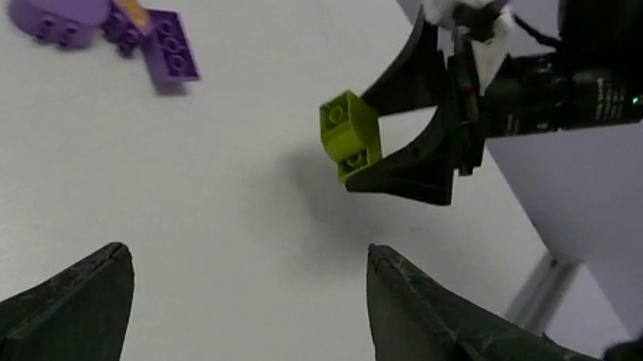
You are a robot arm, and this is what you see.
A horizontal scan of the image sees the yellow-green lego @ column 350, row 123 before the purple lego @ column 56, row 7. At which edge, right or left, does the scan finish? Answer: Left
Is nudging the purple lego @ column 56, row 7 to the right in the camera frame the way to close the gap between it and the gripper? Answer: Yes
